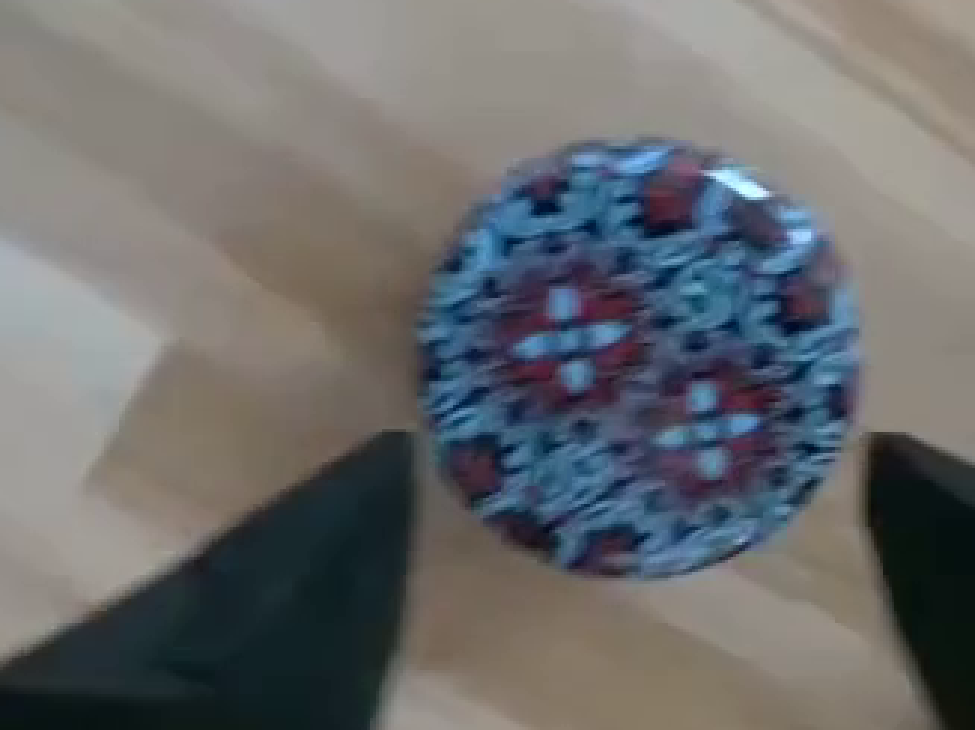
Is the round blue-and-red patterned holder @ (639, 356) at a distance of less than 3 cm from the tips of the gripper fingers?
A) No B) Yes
B) Yes
